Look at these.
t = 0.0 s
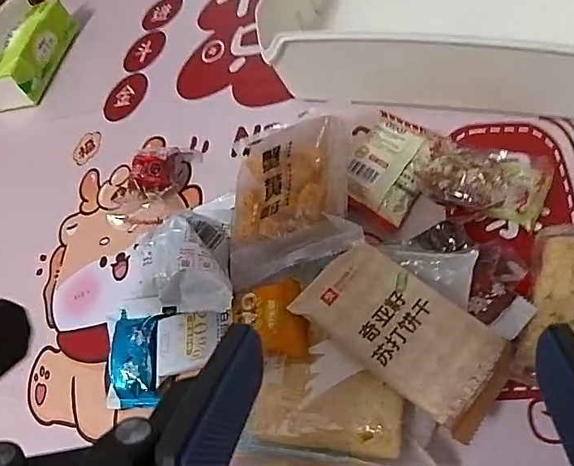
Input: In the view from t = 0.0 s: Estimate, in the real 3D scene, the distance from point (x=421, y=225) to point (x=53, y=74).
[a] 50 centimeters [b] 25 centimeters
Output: [a] 50 centimeters
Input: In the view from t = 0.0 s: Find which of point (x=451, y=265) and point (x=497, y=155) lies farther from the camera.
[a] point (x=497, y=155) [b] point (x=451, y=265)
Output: [a] point (x=497, y=155)
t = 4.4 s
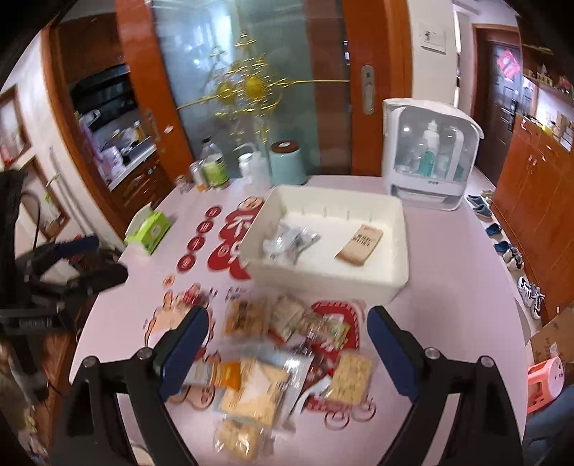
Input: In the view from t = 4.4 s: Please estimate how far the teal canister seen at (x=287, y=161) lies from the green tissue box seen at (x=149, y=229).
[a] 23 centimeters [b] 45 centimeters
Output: [b] 45 centimeters
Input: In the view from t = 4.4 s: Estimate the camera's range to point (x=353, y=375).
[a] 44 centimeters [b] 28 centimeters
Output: [b] 28 centimeters
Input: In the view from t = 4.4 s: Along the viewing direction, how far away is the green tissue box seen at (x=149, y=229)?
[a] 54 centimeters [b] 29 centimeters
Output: [a] 54 centimeters
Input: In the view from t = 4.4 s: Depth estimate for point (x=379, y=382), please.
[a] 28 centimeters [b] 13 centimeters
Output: [a] 28 centimeters
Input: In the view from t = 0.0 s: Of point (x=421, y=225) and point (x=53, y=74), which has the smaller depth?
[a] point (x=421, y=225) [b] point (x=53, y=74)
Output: [a] point (x=421, y=225)
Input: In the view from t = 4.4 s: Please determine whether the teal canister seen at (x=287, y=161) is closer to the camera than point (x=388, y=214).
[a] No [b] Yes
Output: [a] No
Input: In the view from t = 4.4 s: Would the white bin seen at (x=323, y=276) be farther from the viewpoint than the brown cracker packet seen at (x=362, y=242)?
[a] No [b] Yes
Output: [a] No
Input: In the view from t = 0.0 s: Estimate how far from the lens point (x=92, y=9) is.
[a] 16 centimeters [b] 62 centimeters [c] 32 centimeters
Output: [b] 62 centimeters
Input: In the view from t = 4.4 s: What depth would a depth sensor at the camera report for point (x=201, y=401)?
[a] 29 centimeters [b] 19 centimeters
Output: [a] 29 centimeters
